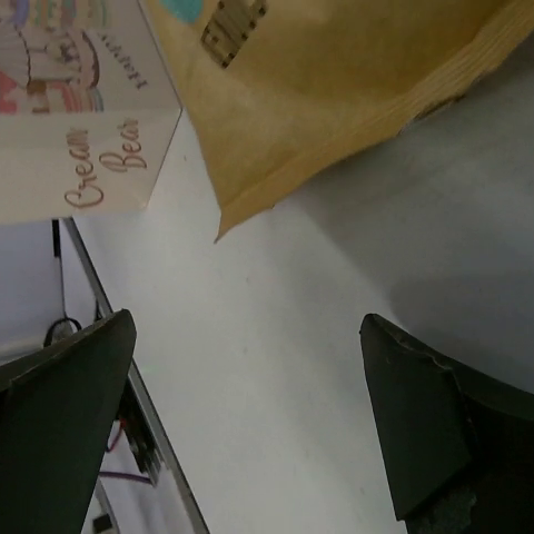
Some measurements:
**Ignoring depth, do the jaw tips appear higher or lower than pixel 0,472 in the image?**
higher

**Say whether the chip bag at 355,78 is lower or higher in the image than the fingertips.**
higher

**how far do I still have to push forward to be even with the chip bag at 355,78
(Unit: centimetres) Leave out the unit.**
2.6

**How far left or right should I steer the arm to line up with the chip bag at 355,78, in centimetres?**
right by 2.9

